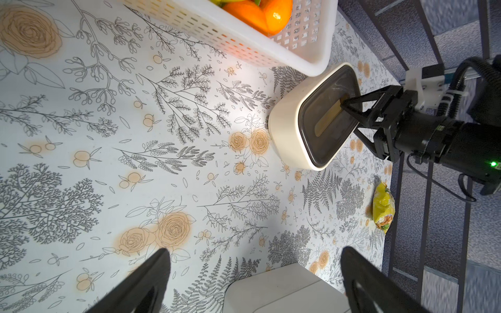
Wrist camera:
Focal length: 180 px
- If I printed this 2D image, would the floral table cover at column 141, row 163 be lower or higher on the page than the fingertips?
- higher
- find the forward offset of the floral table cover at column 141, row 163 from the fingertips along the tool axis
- 11.2 centimetres
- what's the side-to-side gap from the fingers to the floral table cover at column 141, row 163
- 12.6 centimetres to the left
